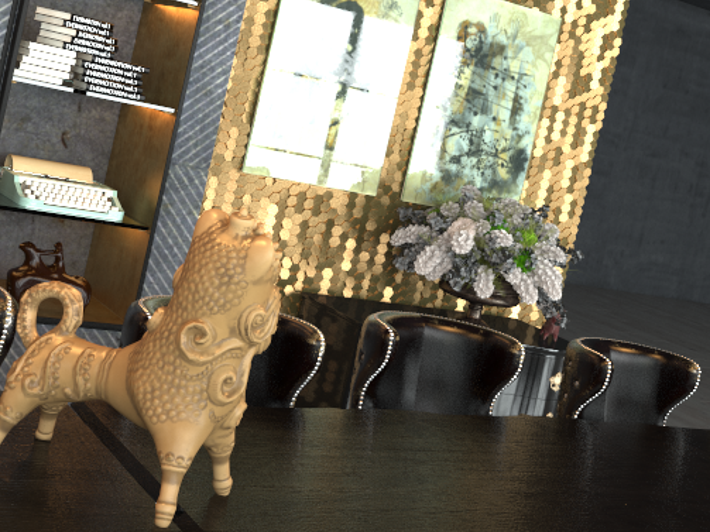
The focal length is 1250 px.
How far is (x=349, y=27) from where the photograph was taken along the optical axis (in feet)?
18.8

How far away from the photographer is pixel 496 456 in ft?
9.72

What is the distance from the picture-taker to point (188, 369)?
82.5 inches

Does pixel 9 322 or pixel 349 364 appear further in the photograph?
pixel 349 364

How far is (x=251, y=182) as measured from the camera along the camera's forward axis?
5.70 metres

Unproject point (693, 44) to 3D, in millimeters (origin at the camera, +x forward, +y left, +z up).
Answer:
(15888, -4401, 2870)

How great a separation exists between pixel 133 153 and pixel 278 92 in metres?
0.70

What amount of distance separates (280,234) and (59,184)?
43.2 inches

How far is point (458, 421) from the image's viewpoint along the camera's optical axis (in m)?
3.23

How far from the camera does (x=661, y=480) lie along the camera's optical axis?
3.07 meters

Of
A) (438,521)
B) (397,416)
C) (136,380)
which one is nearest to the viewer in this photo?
(136,380)

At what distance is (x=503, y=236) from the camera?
557cm

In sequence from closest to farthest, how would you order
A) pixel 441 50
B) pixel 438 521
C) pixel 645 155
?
1. pixel 438 521
2. pixel 441 50
3. pixel 645 155

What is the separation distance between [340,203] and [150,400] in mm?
3873

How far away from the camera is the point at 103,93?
196 inches

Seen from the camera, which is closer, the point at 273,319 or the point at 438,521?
the point at 273,319

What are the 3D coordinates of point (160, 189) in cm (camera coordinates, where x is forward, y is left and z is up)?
(514, 79, 31)

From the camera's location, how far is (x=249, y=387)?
3149mm

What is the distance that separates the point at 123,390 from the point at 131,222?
3097 mm

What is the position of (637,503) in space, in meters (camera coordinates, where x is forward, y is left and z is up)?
(2.83, -0.63, -0.53)

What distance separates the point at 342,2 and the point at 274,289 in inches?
147

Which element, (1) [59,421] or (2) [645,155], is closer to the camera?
(1) [59,421]

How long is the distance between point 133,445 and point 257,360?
0.71 metres
